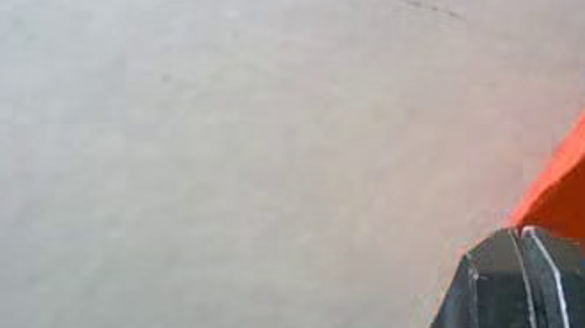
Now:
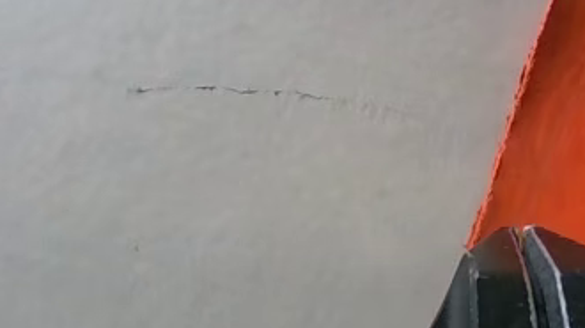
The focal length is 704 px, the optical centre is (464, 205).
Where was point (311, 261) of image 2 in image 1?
[444, 114]
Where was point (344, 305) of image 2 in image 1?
[463, 144]
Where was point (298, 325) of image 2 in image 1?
[433, 148]
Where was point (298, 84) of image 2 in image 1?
[445, 7]
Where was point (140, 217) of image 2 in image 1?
[336, 64]
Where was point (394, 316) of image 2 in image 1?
[493, 157]
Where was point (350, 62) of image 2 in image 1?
[481, 2]
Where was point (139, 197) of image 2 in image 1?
[335, 52]
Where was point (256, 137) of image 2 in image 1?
[415, 33]
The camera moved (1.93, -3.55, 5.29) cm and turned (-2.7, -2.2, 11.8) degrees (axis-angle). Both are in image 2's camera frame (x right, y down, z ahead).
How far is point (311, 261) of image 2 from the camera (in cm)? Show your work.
Match in image 1: (444, 114)
Lens distortion: small
Corrected for the turn = (444, 114) rotated by (2.7, 2.2, -11.8) degrees = (449, 84)
Shift in y = 84 − 261 = -177 px
Pixels from centre = 84 − 205 = -121 px
Depth = (focal length × move down − pixels from centre × move ahead) / shift = (704 × (-3.55) − (-121) × 5.29) / (-177) = (-2499.2 − (-640.09)) / (-177) = -1859.11 / (-177) = 10.5 cm
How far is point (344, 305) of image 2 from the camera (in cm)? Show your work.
Match in image 1: (463, 144)
Lens distortion: small
Corrected for the turn = (463, 144) rotated by (2.7, 2.2, -11.8) degrees = (474, 109)
Shift in y = 109 − 305 = -196 px
Pixels from centre = 109 − 205 = -96 px
Depth = (focal length × move down − pixels from centre × move ahead) / shift = (704 × (-3.55) − (-96) × 5.29) / (-196) = (-2499.2 − (-507.84)) / (-196) = -1991.36 / (-196) = 10.2 cm
